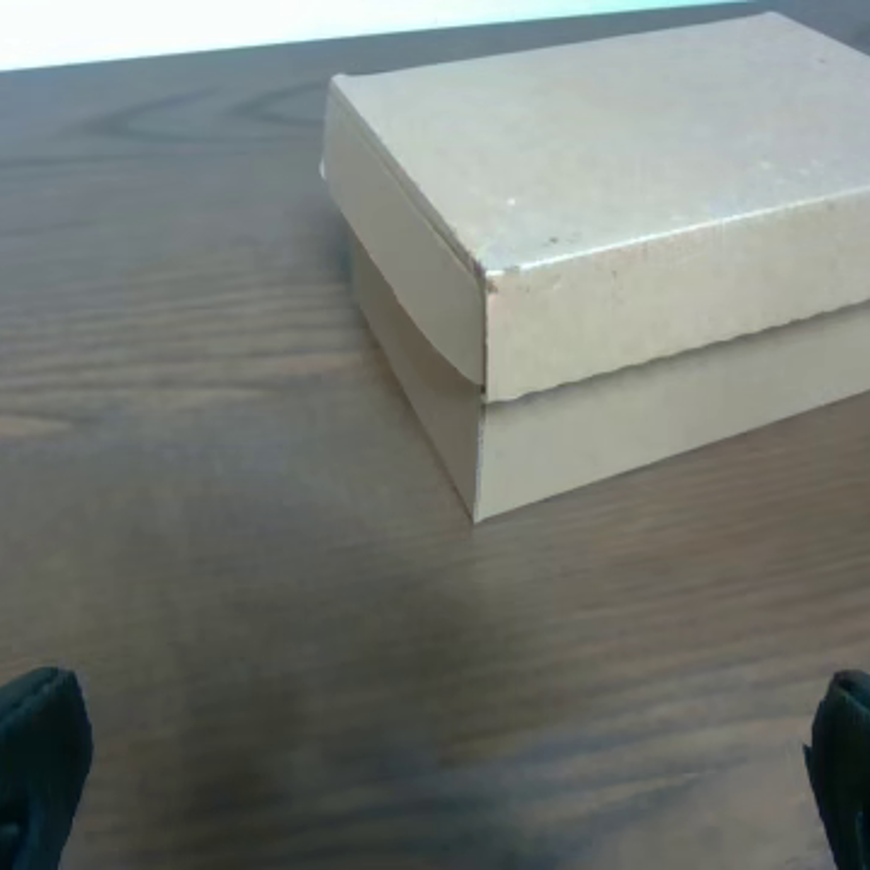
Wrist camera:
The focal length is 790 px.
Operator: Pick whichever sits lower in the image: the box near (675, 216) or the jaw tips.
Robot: The jaw tips are lower in the image.
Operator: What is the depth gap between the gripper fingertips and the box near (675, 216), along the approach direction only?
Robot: 14.4cm along the approach axis.
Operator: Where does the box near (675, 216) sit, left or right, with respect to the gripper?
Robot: Right for the box near (675, 216).
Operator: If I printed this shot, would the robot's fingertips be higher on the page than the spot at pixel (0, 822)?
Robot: Yes.
